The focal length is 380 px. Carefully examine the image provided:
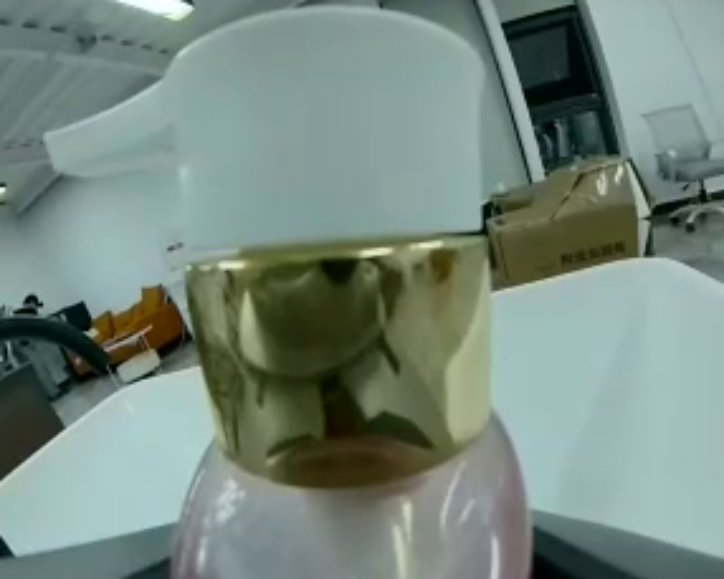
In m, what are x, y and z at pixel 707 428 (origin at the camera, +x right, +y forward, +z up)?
(0.483, 0.395, -0.185)

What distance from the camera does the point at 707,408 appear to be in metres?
0.402

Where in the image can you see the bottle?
[345, 572]

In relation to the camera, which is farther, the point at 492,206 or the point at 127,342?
the point at 127,342

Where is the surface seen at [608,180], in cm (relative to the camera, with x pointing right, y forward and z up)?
(123.5, 170.5, 57.7)

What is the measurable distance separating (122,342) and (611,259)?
166.67 inches

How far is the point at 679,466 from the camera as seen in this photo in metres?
0.446

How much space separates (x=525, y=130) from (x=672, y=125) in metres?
1.183

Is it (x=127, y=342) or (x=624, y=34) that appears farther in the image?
(x=127, y=342)

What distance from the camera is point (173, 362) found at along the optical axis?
366.3 cm

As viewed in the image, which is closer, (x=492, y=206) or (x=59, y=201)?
(x=492, y=206)

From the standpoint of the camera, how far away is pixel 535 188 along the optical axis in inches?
101.57

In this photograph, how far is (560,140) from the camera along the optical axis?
3.096m

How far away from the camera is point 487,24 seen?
2.853 meters

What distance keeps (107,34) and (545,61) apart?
3.651 meters

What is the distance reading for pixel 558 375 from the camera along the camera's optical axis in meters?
0.682

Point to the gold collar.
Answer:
(335, 350)

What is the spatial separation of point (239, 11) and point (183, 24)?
51.4 centimetres

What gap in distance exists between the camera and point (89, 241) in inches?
181.08
